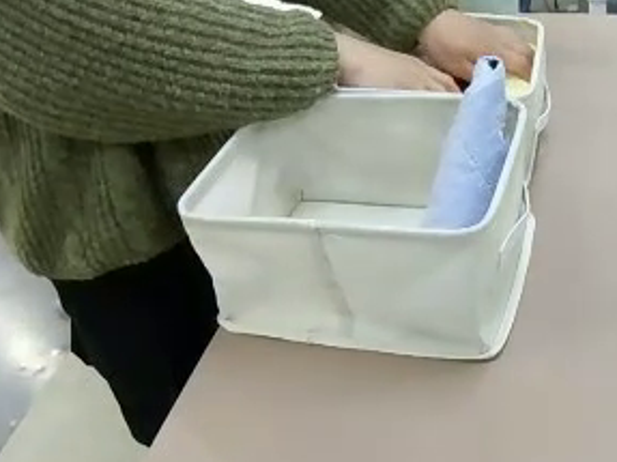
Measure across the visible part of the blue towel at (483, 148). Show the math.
Actual span ~ 5.3 cm
Edges: (447, 139), (506, 154)
Span in the image = sqrt((506 - 447)**2 + (154 - 139)**2) = 61 px
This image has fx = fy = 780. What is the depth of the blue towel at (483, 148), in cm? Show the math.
Distance from the camera = focal length * actual span / span in the image = 780 * 5.3 / 61 = 67.8 cm
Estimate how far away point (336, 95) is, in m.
0.788
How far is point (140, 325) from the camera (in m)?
0.898
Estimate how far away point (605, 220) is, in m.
0.798
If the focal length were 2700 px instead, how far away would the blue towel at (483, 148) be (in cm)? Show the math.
Distance from the camera = focal length * actual span / span in the image = 2700 * 5.3 / 61 = 234.6 cm
